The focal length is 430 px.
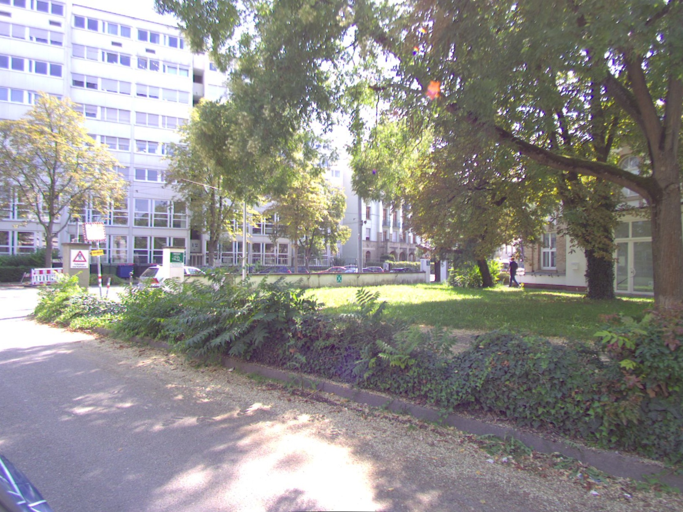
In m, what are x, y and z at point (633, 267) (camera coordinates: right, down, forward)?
(12.99, 0.50, 18.97)

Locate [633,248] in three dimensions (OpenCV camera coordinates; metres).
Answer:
(13.01, -0.34, 19.00)

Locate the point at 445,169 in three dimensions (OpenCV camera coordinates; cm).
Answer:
(320, -261, 1311)

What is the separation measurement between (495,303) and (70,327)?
11320 millimetres

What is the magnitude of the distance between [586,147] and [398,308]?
6.88 meters

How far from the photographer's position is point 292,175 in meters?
11.3

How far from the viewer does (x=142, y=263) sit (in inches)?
1690

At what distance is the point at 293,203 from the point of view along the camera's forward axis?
24401mm

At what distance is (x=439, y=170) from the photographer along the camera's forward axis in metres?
13.0

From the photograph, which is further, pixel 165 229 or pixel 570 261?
pixel 165 229

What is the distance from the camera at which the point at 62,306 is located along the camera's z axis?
980 cm

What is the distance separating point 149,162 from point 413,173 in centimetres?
3579

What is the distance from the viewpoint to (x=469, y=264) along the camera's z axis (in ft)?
69.5

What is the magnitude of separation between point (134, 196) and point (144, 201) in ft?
3.31

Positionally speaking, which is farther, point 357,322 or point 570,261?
point 570,261

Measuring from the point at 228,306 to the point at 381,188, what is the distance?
9965 mm

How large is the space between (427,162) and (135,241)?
3728 cm

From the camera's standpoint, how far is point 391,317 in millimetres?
9620

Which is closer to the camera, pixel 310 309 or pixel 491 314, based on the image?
pixel 310 309

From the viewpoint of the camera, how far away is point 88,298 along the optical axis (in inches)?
406

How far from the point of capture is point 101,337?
794cm

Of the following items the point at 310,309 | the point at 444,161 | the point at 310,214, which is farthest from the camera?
the point at 310,214

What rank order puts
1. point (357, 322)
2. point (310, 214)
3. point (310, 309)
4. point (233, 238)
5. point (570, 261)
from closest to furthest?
point (310, 309), point (357, 322), point (570, 261), point (310, 214), point (233, 238)
